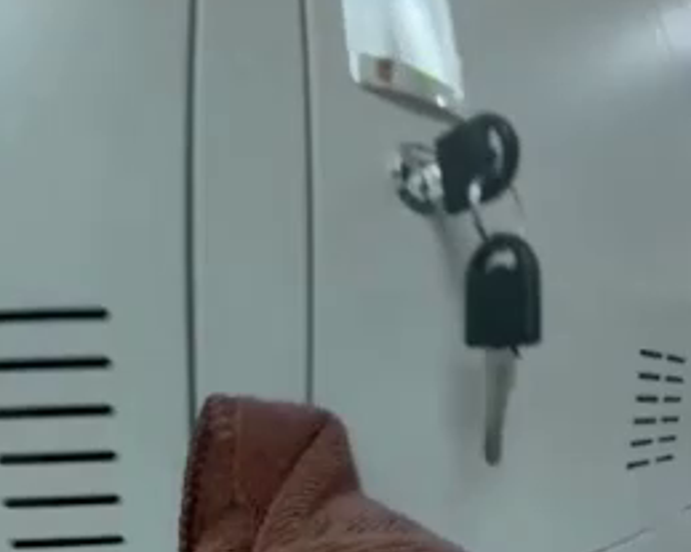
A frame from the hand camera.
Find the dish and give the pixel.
I'd need a view that shows the dish, and this one doesn't.
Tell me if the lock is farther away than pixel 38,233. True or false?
true
